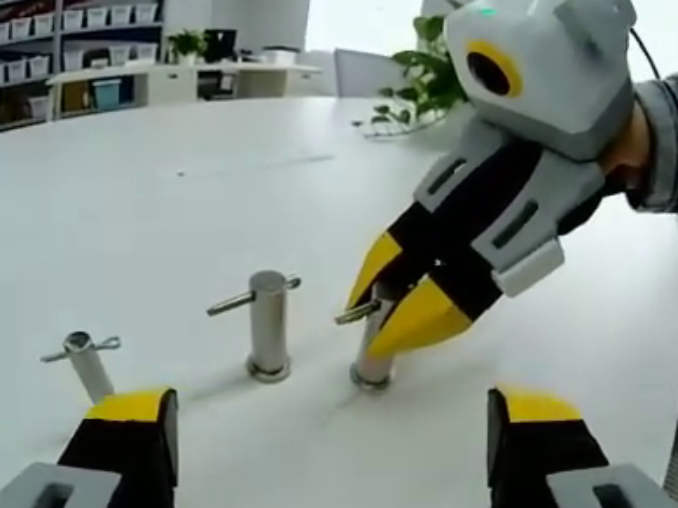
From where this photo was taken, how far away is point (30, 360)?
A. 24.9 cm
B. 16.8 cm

B

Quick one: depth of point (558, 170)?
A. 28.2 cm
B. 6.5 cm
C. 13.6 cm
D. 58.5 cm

C

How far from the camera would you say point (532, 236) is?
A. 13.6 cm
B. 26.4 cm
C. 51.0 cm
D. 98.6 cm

A

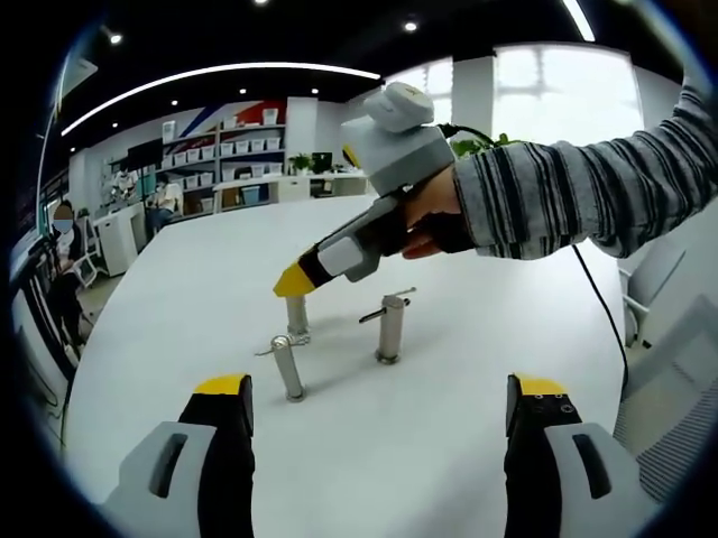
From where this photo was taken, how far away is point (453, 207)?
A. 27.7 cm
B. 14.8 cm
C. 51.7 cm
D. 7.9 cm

B

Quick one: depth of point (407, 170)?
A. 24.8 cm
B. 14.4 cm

B

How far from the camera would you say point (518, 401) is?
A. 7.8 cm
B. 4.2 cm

A

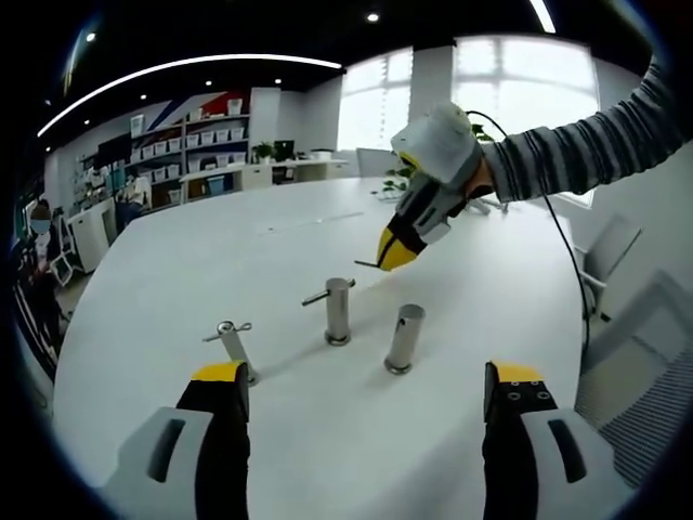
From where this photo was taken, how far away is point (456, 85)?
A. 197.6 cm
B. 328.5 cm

A

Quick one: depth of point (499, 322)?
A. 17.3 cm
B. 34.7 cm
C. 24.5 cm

C

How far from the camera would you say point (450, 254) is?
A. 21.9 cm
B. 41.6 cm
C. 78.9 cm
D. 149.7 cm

B

